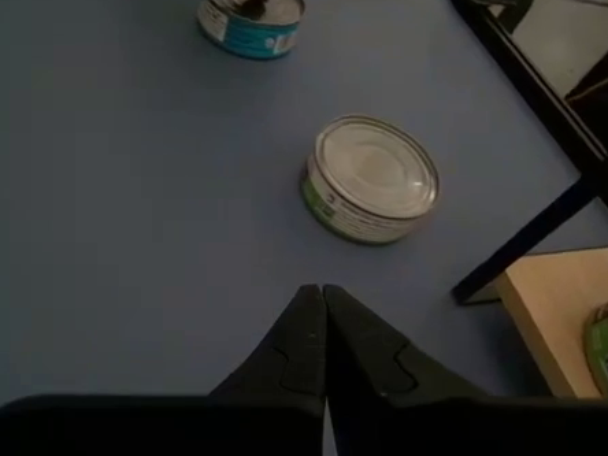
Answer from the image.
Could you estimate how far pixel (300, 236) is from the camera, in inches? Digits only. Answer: 10.7
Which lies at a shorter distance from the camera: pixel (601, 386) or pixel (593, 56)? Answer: pixel (601, 386)
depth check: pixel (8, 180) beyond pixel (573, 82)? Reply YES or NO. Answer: NO.
